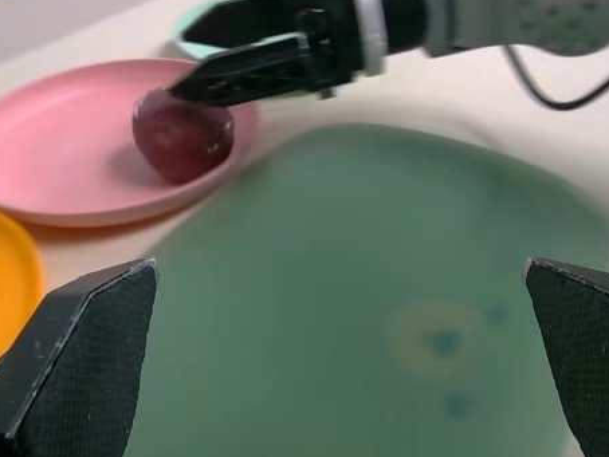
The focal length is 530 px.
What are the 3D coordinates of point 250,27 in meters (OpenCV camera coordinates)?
(-0.033, -0.123, 0.324)

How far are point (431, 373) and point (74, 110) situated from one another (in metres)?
0.319

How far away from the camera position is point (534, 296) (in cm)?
9.9

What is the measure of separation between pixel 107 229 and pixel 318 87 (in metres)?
0.141

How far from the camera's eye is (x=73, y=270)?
271 mm

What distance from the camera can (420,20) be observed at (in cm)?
28.0

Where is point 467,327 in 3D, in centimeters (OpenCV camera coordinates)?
(7.3, 4.4, 23.8)

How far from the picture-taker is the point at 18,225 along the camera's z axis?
0.979 feet

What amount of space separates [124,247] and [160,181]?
0.058 meters

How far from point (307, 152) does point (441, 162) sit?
0.281 feet

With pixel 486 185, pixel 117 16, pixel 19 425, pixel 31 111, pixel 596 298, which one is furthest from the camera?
pixel 117 16

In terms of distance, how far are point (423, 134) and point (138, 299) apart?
0.994 ft

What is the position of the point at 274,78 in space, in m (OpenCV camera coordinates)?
(-0.015, -0.077, 0.270)

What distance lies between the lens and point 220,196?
31.5cm

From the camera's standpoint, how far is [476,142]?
353 mm

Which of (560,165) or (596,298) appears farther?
(560,165)

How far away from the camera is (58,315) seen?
70mm

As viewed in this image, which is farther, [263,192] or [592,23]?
[263,192]

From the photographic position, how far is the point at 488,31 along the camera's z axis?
11.05 inches

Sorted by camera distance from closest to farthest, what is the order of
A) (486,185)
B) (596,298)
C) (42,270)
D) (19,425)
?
1. (19,425)
2. (596,298)
3. (42,270)
4. (486,185)

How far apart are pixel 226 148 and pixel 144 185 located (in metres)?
0.055

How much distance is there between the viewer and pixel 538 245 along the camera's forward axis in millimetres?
277

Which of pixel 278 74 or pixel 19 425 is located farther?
pixel 278 74
